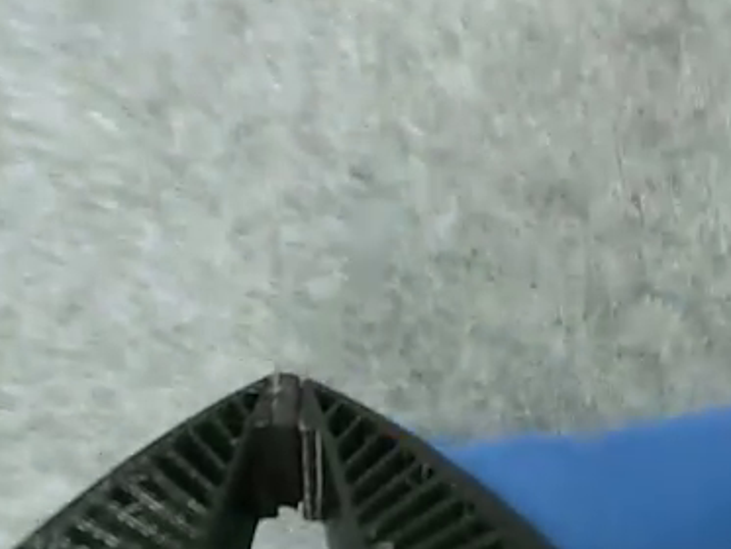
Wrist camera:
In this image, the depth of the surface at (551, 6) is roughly 0.158 m.
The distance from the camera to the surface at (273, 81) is 0.152 m.
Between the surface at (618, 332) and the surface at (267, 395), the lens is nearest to the surface at (267, 395).
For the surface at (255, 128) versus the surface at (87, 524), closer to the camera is the surface at (87, 524).
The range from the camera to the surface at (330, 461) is 0.103 m.
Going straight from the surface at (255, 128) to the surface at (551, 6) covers 0.057 m.
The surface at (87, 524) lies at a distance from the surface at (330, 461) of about 0.027 m.
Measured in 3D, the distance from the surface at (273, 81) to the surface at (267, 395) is 0.061 m.
